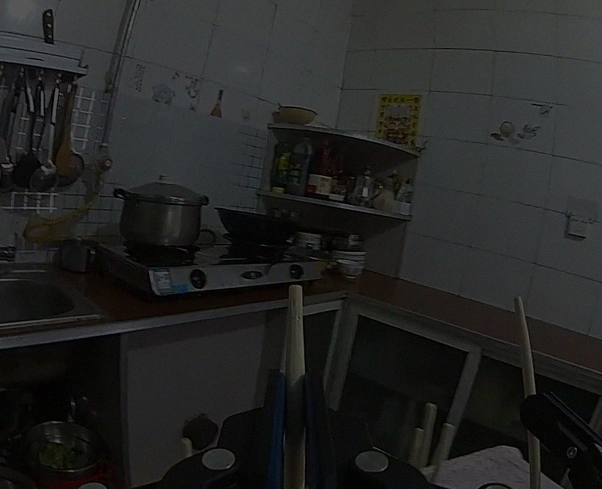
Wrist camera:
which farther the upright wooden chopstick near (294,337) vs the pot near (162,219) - The pot
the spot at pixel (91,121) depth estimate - 3.9 ft
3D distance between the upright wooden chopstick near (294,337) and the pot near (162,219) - 3.4 ft
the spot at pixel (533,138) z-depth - 5.2 ft
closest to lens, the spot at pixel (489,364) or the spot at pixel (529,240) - The spot at pixel (489,364)
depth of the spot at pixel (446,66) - 6.1 ft
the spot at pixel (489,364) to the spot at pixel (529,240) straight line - 2.3 ft
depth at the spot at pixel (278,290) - 4.2 ft
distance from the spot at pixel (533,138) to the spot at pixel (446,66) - 1.9 ft
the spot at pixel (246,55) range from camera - 5.5 ft
